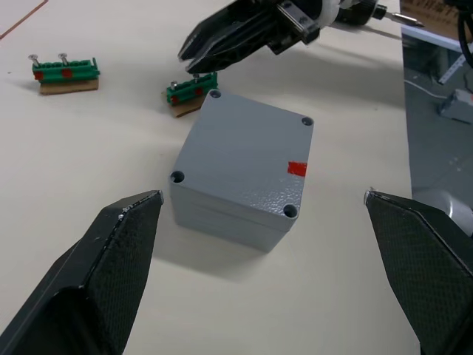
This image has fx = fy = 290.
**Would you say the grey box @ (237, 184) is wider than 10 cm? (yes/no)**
no

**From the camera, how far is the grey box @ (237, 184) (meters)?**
I'd say 0.16 m.

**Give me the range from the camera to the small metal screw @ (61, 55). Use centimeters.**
Somewhere near 23 cm.

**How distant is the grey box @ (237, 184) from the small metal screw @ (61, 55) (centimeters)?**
Around 18 cm.

